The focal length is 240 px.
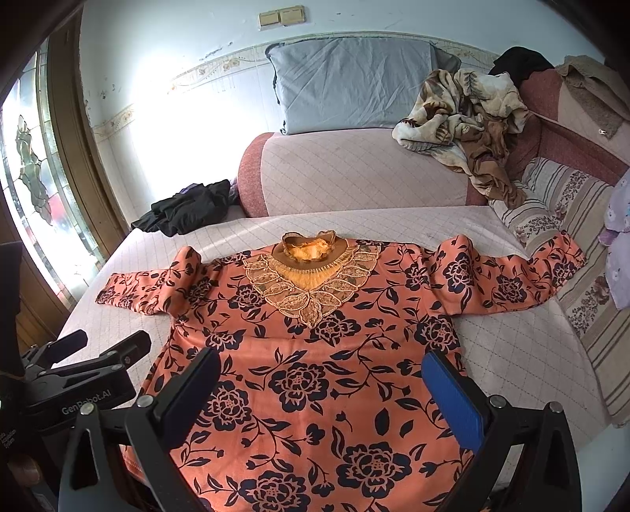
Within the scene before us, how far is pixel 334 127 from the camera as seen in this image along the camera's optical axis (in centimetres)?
67.1

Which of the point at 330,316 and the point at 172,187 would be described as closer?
the point at 330,316

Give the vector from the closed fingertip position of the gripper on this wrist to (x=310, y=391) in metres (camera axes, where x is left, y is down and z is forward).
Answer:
(0.011, 0.103, 0.142)

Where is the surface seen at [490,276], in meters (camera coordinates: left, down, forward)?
(-0.329, 0.000, 0.383)

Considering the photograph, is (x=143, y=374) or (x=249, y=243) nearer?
(x=143, y=374)

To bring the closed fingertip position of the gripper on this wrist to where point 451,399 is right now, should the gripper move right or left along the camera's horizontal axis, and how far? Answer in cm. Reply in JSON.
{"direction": "right", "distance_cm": 5.2}

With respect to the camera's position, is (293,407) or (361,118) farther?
(361,118)

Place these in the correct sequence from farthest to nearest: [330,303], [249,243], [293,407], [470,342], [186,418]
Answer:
[249,243], [330,303], [470,342], [293,407], [186,418]

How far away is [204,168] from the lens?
3.014ft

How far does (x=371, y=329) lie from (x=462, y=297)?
0.523 ft

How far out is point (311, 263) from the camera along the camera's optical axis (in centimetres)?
47.9

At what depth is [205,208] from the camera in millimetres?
636

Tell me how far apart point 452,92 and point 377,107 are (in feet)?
0.85

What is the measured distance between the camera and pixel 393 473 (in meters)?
0.19

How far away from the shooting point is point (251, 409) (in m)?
0.26

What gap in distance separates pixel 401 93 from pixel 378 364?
0.79 meters

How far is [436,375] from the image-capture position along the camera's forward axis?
94mm

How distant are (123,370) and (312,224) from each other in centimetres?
56.6

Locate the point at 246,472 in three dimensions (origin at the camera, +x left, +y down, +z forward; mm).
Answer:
(83, 224, 200)

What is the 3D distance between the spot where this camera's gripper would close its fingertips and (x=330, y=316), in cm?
24.9

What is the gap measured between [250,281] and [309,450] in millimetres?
325

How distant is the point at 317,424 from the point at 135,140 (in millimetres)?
1350

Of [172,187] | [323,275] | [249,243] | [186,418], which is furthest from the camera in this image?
[172,187]

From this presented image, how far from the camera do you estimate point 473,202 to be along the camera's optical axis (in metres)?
0.63

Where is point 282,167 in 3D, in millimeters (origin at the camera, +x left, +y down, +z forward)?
(106, -315, 649)

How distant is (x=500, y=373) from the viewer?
0.25 metres

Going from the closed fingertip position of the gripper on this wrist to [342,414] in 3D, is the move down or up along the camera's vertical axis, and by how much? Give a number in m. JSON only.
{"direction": "down", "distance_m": 0.125}
